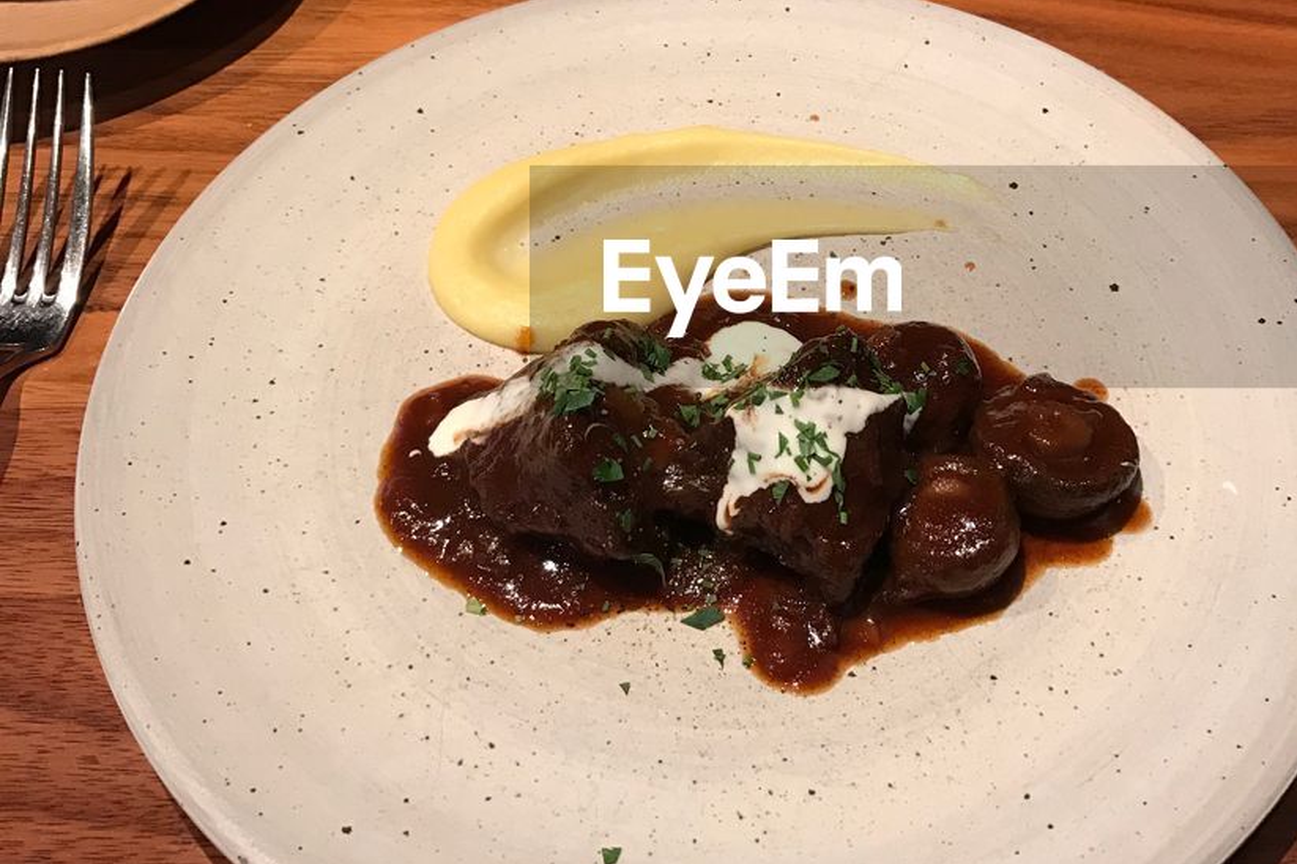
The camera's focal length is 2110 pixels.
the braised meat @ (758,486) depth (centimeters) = 46.1
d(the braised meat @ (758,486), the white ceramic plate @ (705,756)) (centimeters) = 5.9
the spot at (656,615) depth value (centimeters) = 46.8
